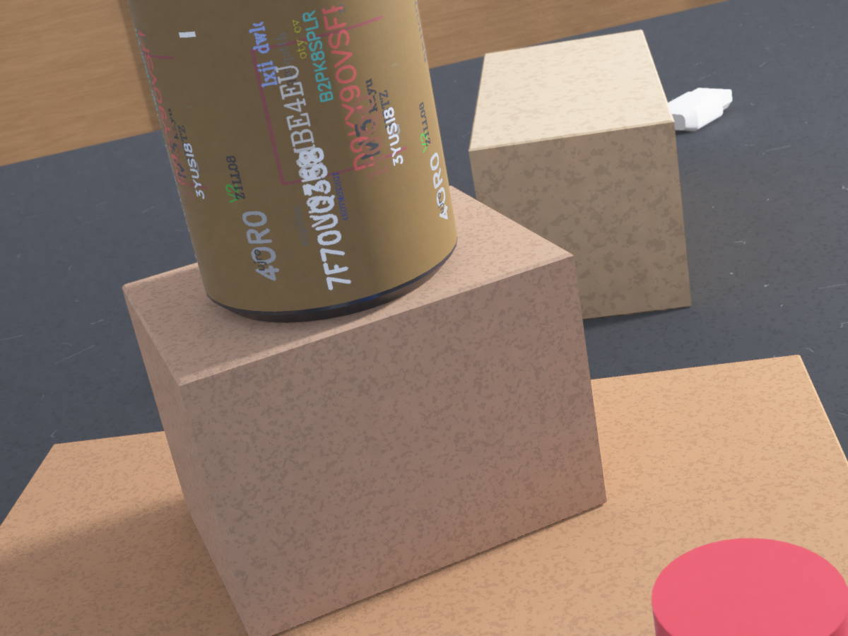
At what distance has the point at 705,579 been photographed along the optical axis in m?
0.201

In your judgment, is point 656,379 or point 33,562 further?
point 656,379

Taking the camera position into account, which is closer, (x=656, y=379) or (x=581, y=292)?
(x=656, y=379)

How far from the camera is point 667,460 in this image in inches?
13.88

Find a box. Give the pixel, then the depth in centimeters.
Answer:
(587, 166), 51.9 centimeters

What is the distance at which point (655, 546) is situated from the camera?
0.317m

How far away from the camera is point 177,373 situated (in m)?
0.284

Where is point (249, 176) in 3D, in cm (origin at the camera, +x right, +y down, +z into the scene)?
(-3.9, -3.2, 28.0)

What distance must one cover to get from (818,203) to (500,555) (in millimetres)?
367

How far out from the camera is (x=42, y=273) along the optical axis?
2.410ft

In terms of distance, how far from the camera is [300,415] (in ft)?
0.963

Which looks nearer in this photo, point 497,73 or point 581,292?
point 581,292

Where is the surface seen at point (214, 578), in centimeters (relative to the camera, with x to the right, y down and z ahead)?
(-5.7, 7.0, 33.9)

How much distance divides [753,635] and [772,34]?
0.827 metres

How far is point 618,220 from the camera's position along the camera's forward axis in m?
0.528

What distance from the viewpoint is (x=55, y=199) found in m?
0.873

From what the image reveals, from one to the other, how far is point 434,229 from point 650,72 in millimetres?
312

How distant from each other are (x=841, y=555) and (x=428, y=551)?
0.101 meters
